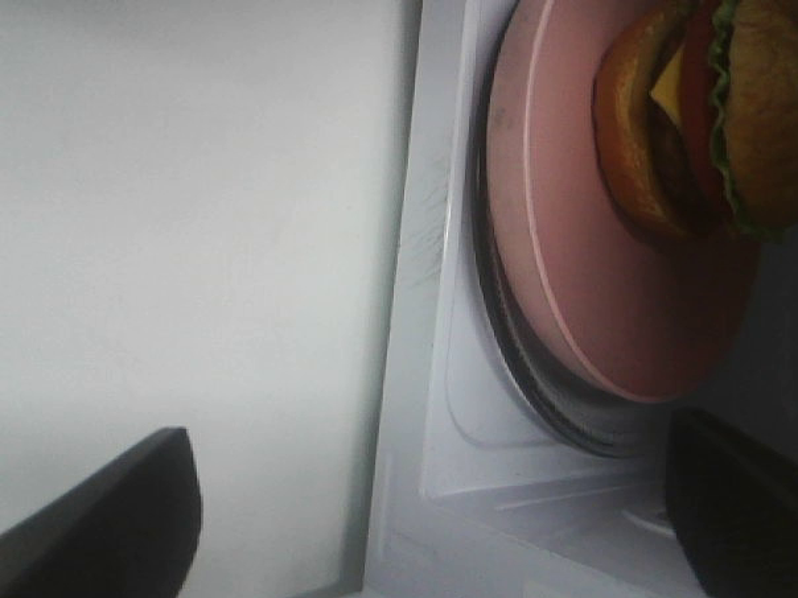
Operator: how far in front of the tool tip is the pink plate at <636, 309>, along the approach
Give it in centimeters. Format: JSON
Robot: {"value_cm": 19.4}
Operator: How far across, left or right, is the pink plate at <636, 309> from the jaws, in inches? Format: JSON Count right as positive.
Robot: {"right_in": 4.2}
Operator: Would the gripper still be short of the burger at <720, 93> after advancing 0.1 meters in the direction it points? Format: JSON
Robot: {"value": true}
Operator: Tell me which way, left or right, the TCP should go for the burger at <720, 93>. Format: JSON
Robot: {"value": "right"}
